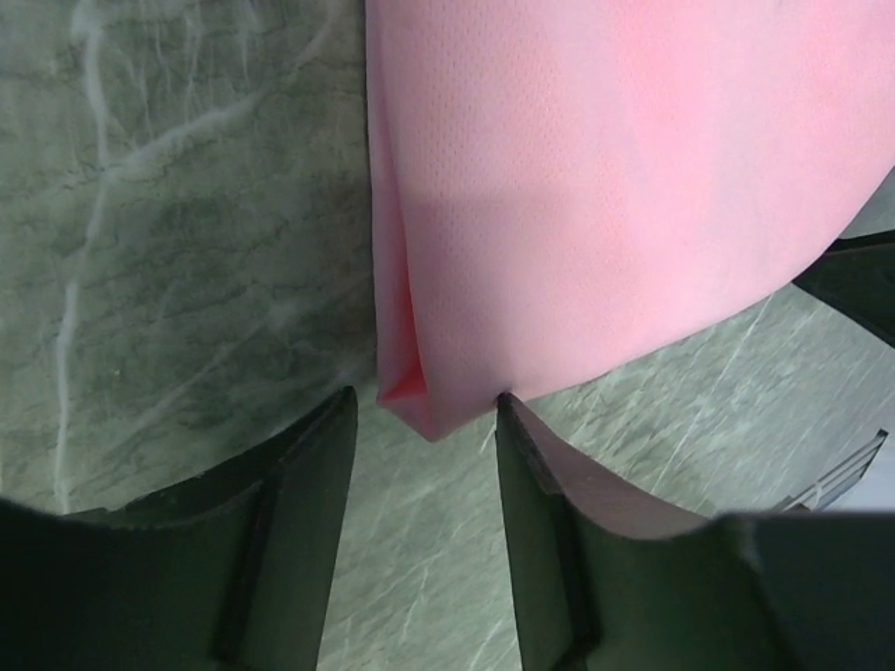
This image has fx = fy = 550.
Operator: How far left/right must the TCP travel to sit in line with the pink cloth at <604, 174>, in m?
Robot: 0.046 m right.
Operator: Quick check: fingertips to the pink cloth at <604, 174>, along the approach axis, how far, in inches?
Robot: 1.5 in.
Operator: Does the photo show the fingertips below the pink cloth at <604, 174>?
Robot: Yes.
